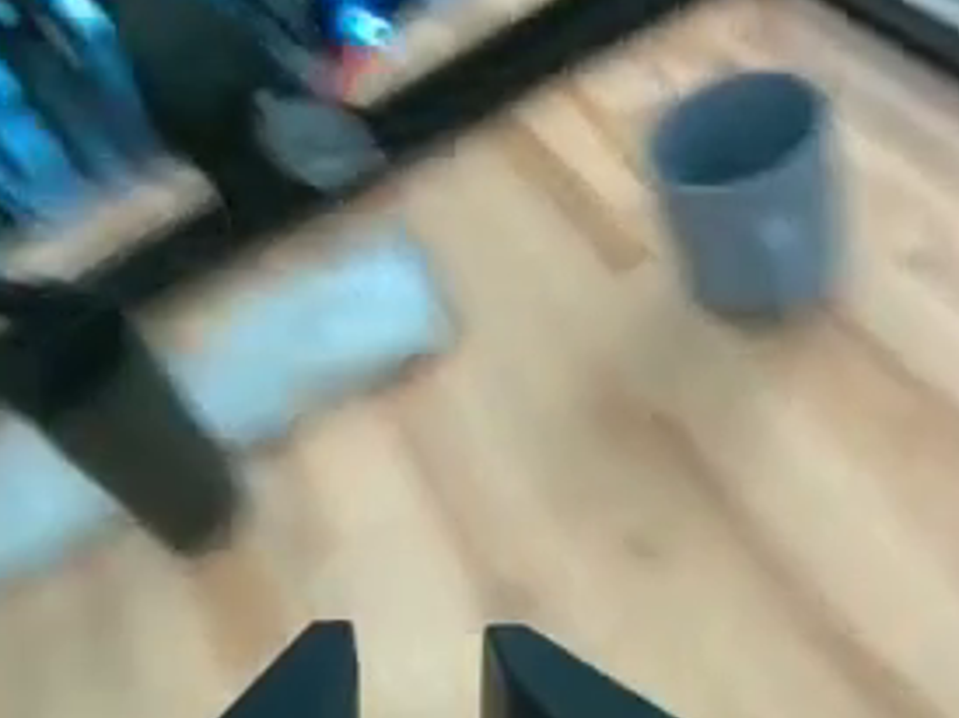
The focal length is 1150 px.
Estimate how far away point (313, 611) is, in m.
0.573
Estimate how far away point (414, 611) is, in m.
0.547
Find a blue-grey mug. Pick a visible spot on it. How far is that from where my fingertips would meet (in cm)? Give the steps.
Where the fingertips would meet: pixel (448, 669), depth ≈ 10.9 cm
Blue-grey mug: pixel (743, 134), depth ≈ 54.0 cm
Forward = object depth - fingertip depth = 54.0 - 10.9 = 43.1 cm
Right of the fingertips ≈ 18.2 cm
Down from the fingertips ≈ -17.9 cm
Total distance = √(forward² + right² + down²) = √(43.1² + 18.2² + (-17.9)²) = 50.1 cm
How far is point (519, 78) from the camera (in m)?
0.772
